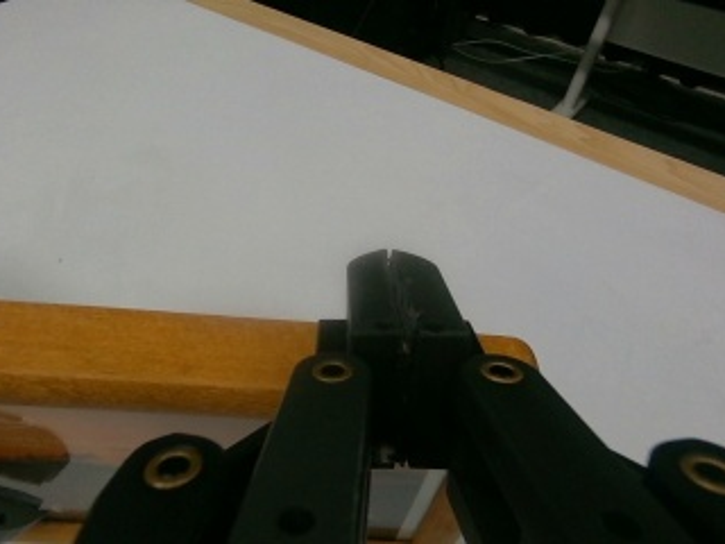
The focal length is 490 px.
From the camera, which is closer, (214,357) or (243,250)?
(214,357)

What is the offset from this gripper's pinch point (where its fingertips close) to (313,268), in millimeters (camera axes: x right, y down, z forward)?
(-32, -8, 175)

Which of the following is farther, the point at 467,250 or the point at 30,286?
the point at 467,250

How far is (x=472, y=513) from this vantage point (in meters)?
0.072

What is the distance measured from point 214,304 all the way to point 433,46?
1770mm

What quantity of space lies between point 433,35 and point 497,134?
1547 mm

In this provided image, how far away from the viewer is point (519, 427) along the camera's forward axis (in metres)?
0.062

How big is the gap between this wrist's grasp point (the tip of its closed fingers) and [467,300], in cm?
18.0

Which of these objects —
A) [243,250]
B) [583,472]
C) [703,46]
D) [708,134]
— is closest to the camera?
[583,472]

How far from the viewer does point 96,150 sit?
341mm

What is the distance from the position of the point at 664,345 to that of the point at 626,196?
0.433 feet

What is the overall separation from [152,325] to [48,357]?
2.0 cm

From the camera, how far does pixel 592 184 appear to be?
36.9 cm

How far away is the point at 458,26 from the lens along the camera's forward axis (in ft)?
5.810

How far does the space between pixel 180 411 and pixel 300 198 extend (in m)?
0.245

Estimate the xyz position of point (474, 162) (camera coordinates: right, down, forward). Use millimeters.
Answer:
(84, -83, 374)

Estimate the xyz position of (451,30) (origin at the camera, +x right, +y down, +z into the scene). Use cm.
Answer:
(30.9, -84.2, 172.6)

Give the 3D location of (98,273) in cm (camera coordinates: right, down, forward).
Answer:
(-14.9, 0.1, 26.9)

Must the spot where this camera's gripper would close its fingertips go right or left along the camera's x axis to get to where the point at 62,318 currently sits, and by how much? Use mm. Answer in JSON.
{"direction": "left", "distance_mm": 67}

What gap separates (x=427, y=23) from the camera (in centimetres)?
173.1

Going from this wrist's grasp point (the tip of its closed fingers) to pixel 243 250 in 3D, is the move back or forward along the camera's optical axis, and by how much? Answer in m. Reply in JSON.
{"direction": "forward", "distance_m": 0.179}

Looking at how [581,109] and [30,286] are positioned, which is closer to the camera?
[30,286]

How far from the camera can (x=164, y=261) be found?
0.279 metres

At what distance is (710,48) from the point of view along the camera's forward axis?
1435mm

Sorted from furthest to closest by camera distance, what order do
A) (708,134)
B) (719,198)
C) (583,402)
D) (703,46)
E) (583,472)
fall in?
(708,134) → (703,46) → (719,198) → (583,402) → (583,472)

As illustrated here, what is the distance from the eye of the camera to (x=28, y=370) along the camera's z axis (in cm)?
9.0

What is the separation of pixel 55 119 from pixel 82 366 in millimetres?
353
